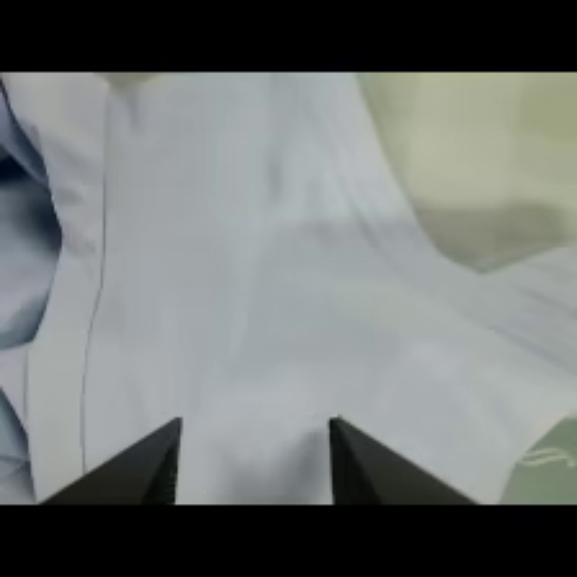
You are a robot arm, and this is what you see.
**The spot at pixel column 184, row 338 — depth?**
10.0 inches.

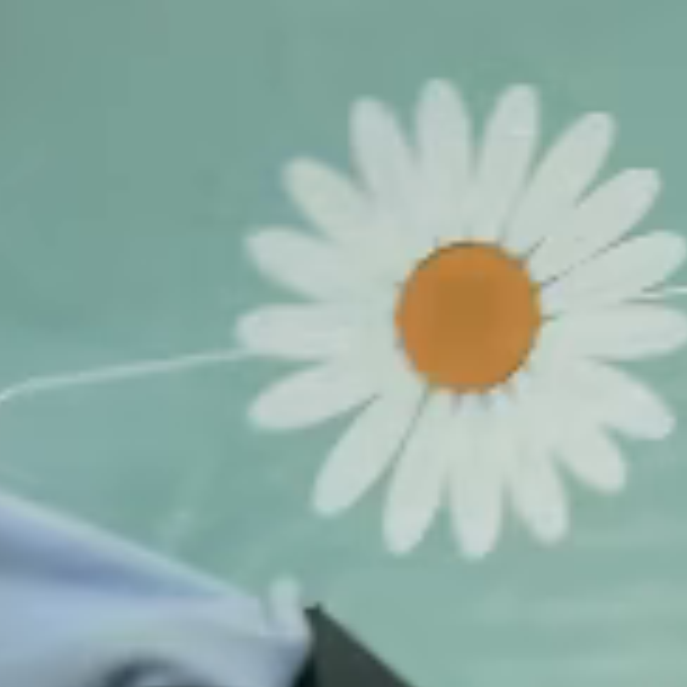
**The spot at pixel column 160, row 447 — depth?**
13.7 inches.

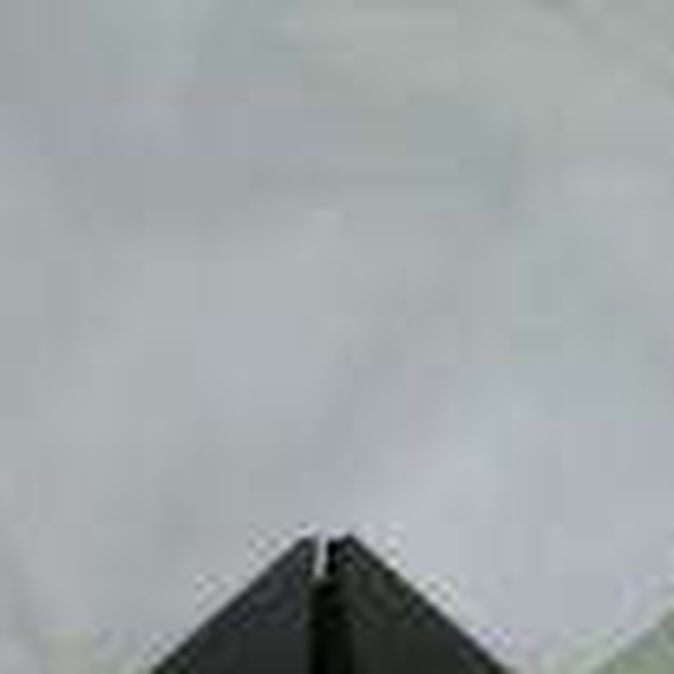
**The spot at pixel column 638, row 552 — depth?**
11.0 inches.

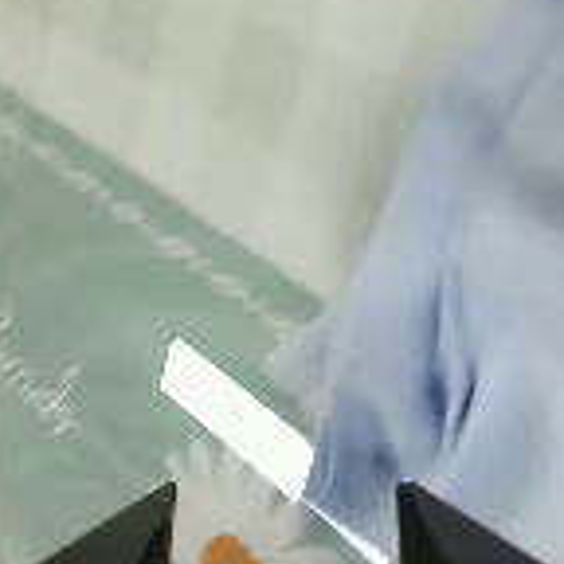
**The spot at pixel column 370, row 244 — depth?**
12.0 inches.

